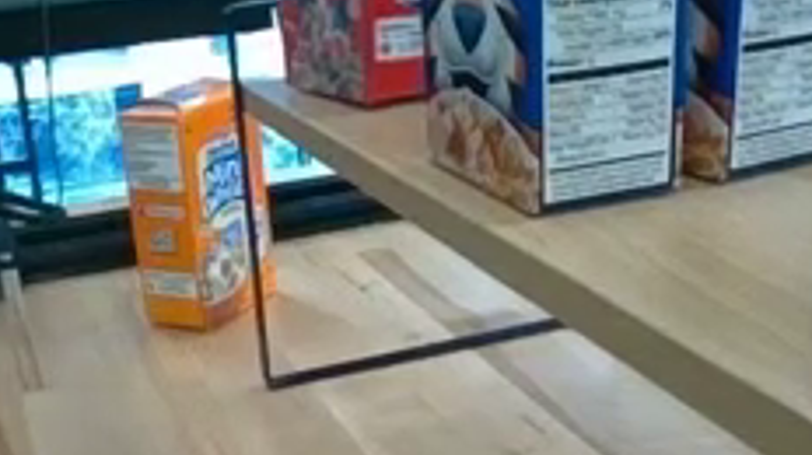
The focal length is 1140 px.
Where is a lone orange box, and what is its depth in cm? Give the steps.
Pixel: (194, 204)
Edge pixels: (184, 84), (209, 331)
Size in pixels = sqrt((209 - 184)^2 + (331 - 84)^2) = 248 px
Physical size: about 13.4 cm
Distance = focal length * physical size / size in pixels = 1140 * 13.4 / 248 = 61.6 cm
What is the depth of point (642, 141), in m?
0.289
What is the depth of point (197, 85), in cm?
62.6
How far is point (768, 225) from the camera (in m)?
0.270
